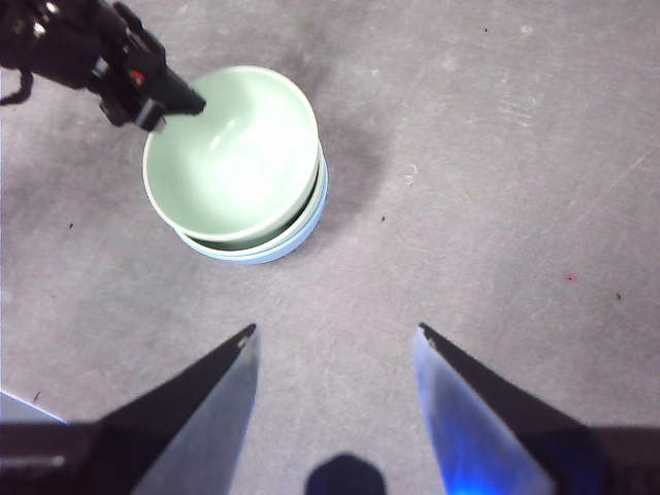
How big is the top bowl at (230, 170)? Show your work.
Real span ~ 13.2 cm
Edges: (231, 67), (231, 241)
Apparent span = 241 - 67 = 174 px
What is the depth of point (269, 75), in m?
0.344
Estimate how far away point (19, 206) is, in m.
0.466
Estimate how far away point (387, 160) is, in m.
0.436
